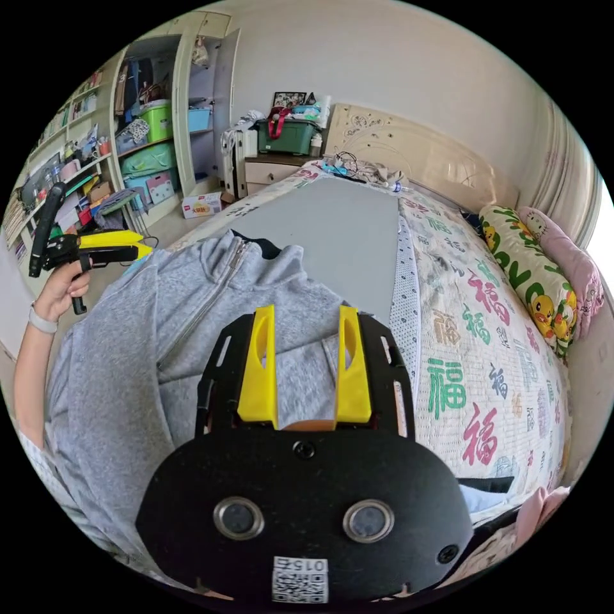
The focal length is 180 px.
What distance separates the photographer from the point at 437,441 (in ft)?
0.59

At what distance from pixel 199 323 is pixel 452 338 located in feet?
1.50

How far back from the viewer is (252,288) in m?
0.29

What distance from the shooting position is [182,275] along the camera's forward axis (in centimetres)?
29.5

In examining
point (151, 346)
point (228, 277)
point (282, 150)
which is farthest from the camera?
point (282, 150)

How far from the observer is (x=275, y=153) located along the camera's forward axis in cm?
124.4

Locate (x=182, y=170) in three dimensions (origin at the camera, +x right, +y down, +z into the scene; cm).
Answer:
(-122.3, -140.5, 122.0)

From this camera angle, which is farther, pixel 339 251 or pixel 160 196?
pixel 160 196

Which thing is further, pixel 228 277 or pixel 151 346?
pixel 228 277

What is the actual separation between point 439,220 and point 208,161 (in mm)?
2577

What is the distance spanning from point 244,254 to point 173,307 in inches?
5.96

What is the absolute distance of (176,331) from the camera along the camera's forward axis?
228 mm

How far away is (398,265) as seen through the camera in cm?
40.0

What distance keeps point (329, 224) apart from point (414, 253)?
0.862 ft

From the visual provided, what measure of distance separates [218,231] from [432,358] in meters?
0.57

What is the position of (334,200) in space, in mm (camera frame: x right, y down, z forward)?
(117, -436, 630)

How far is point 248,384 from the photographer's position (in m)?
0.07

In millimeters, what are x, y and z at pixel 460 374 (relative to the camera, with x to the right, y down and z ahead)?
(285, 115, 246)

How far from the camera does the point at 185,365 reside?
19.7cm

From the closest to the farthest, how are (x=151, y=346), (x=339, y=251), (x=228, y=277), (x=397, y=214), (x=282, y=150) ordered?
(x=151, y=346) → (x=228, y=277) → (x=339, y=251) → (x=397, y=214) → (x=282, y=150)

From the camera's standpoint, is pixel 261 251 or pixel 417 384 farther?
pixel 261 251

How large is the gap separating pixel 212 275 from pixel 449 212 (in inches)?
58.98

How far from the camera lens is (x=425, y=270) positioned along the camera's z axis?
1.364 ft
